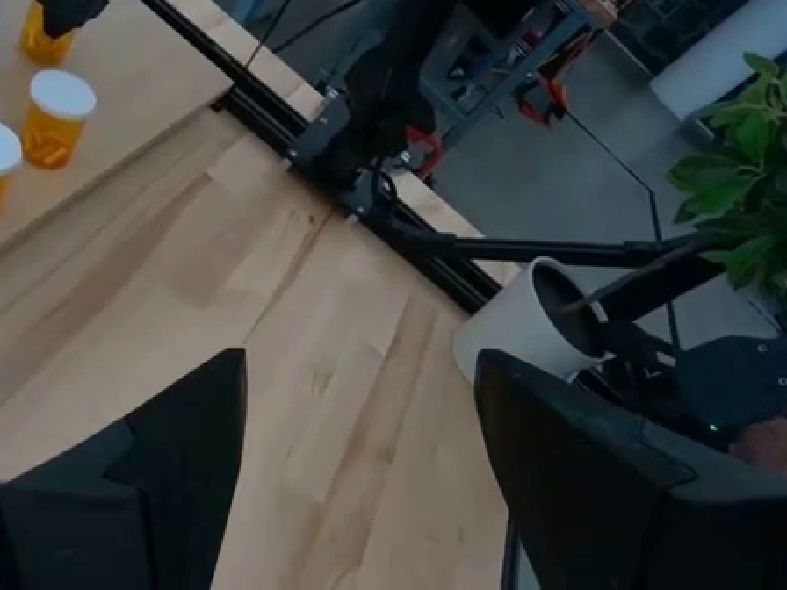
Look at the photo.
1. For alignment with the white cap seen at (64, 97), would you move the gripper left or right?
left
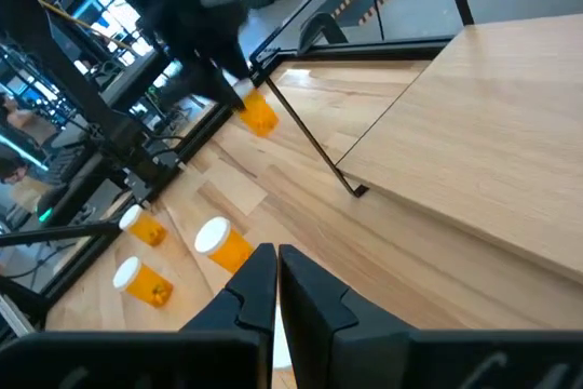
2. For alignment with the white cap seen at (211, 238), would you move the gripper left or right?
left
